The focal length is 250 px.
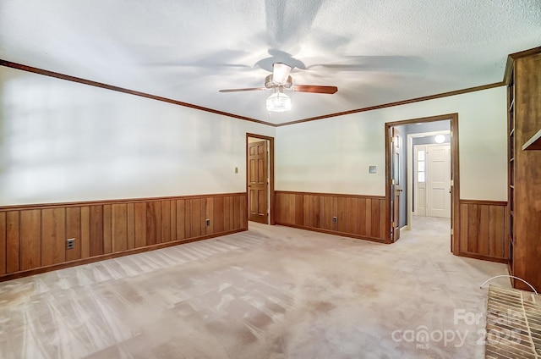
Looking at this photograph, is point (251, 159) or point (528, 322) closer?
point (528, 322)

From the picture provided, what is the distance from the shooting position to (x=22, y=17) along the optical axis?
1972 millimetres

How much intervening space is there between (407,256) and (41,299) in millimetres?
4359

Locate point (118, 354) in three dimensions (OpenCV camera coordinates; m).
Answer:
(-1.01, 1.16, 1.64)

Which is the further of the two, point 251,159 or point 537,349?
point 251,159

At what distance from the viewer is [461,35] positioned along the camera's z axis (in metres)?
2.21

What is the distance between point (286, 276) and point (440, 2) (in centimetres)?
286

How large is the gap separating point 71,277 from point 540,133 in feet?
13.7

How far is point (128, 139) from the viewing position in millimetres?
3697

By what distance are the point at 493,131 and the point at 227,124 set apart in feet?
14.1

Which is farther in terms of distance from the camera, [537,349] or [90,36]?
[90,36]

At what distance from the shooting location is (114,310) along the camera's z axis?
2172 millimetres

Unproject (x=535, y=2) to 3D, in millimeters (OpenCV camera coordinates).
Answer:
(1929, -1289, 1793)

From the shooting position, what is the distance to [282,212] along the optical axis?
5.94m

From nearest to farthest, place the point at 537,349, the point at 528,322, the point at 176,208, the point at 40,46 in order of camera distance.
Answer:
the point at 537,349 → the point at 528,322 → the point at 40,46 → the point at 176,208

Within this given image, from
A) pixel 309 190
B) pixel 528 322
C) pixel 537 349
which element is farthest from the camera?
pixel 309 190

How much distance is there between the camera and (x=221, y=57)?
263 centimetres

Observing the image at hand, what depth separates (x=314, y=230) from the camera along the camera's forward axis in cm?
529

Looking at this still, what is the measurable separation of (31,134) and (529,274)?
224 inches

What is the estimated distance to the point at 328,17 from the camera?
196cm

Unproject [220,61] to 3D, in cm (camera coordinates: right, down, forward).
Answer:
(-56, -131, 273)

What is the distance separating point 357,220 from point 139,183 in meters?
3.86

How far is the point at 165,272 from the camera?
304 cm
